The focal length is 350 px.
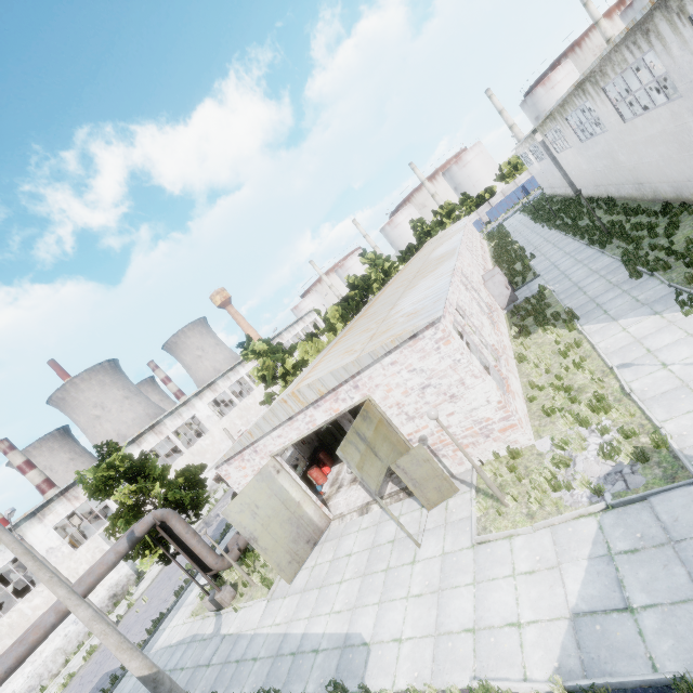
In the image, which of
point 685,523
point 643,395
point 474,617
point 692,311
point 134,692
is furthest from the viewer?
point 134,692

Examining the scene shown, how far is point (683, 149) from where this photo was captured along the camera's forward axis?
14438 mm

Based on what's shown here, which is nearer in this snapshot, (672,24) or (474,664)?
(474,664)

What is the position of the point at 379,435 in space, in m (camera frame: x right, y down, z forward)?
(1.08, 2.93, 11.38)

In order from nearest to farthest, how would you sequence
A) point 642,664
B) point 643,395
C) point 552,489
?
point 642,664 < point 552,489 < point 643,395

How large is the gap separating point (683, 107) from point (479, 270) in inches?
512

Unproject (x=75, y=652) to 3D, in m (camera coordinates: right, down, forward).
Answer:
(-18.90, 21.31, 24.14)

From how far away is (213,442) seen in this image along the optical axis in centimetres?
4050

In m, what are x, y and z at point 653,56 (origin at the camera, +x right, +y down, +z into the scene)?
(24.65, -23.26, 27.83)

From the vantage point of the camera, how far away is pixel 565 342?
14141mm

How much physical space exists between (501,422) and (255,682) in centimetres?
1082

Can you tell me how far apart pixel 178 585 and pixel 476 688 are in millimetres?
22025

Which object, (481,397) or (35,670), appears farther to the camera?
(35,670)

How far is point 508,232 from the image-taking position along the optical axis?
44.7m

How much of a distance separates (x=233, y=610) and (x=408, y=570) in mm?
9153

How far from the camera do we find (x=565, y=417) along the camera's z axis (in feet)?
34.1

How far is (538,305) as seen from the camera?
18766mm

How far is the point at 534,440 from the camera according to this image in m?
10.8

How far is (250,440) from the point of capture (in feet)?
47.0

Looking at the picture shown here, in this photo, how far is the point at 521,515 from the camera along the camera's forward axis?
348 inches

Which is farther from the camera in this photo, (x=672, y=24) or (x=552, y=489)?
(x=672, y=24)

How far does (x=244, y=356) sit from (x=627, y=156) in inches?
1106

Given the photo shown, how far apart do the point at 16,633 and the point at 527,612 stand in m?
33.2
